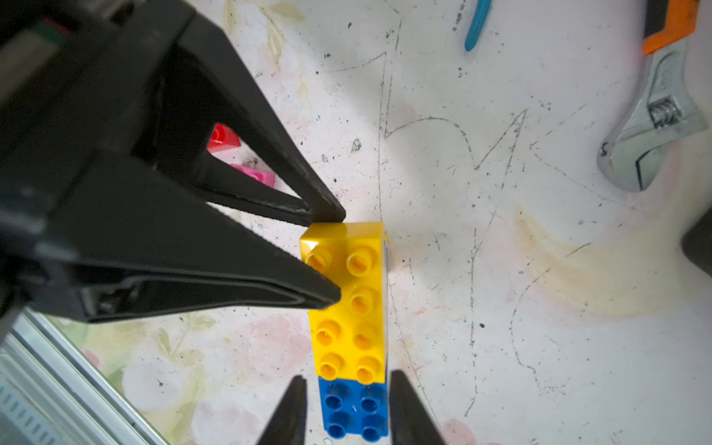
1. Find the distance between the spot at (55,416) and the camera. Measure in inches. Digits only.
11.6
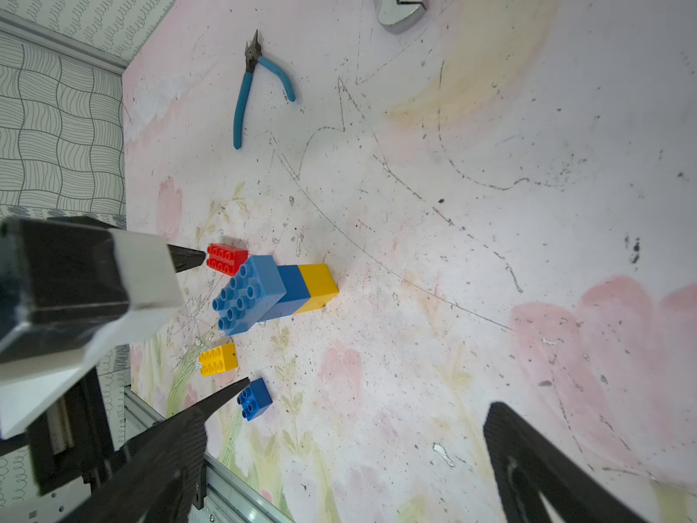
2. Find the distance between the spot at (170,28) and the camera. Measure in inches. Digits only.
20.0
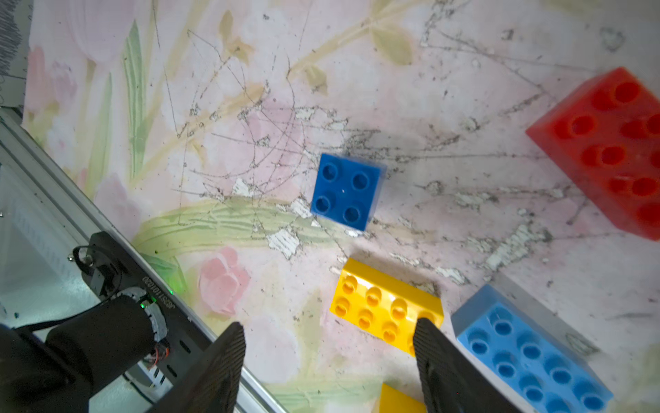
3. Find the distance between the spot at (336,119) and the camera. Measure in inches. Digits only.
6.0
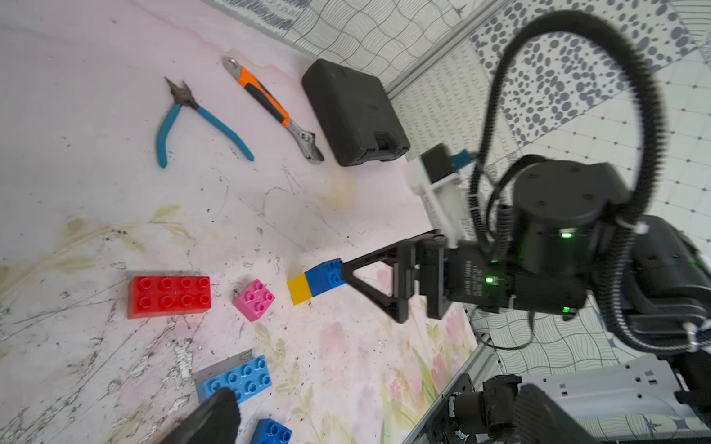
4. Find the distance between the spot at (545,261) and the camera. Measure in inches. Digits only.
7.9
